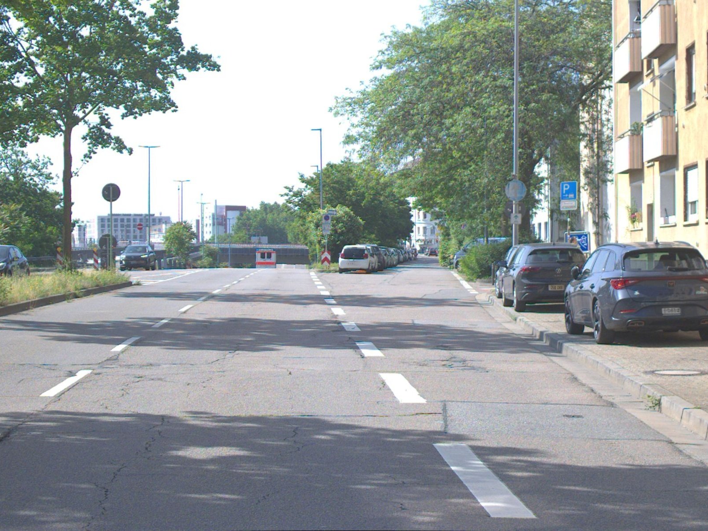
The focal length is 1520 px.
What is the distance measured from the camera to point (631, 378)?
658 inches

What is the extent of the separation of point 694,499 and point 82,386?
25.4 ft

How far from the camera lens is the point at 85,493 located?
9044 millimetres

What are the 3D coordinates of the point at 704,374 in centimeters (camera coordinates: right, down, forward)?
(385, 118, 1667)

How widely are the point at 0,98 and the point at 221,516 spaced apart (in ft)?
117

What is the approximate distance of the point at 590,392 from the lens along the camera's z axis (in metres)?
15.9

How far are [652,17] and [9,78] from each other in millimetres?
19375

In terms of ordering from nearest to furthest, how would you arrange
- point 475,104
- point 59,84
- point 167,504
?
point 167,504 → point 59,84 → point 475,104

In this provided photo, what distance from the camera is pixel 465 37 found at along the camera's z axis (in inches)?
2381

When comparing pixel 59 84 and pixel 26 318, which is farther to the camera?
pixel 59 84

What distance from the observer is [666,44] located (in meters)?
38.8

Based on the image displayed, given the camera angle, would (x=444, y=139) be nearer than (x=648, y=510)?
No

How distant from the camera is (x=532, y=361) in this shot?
19.8 meters

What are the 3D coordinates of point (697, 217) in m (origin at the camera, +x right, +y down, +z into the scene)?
(8.41, -1.16, 37.15)

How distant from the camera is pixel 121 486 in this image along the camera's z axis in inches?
369

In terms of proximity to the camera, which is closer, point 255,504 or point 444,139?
point 255,504

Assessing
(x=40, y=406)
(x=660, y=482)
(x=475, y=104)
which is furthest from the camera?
(x=475, y=104)

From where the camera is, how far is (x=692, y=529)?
835cm

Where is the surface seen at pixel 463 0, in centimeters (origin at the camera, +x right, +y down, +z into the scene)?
(471, -1128, 6493)

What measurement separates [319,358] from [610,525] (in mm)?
11567

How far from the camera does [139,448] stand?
1098cm

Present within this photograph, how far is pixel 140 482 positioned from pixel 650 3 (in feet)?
129

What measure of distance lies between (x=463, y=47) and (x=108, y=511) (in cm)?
5539
